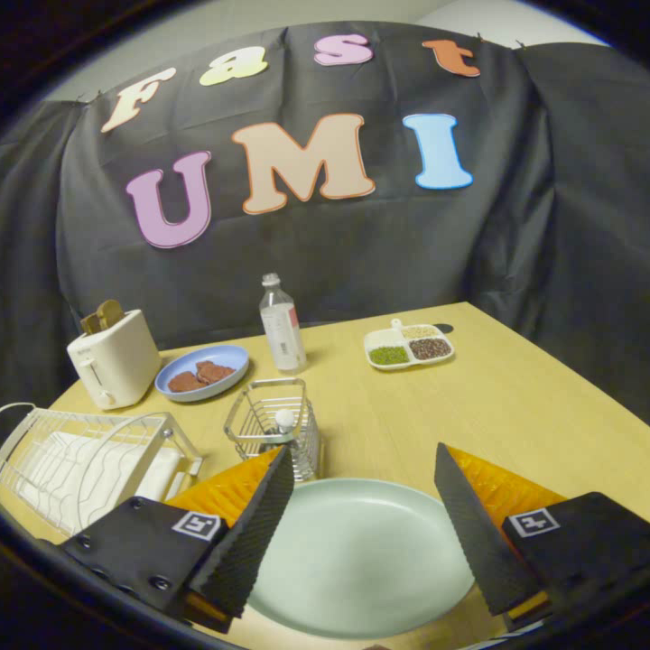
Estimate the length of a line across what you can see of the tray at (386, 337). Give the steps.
Physical size ≈ 16.4 cm
Edges: (364, 349), (445, 336)
Size in pixels = sqrt((445 - 364)^2 + (349 - 336)^2) = 82 px
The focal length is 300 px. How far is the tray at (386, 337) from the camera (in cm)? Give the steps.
Depth = focal length * physical size / size in pixels = 300 * 16.4 / 82 = 60.0 cm
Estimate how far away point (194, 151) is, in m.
0.583
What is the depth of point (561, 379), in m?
0.409
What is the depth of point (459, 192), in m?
0.759
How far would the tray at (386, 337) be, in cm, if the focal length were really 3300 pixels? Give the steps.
Depth = focal length * physical size / size in pixels = 3300 * 16.4 / 82 = 660.0 cm
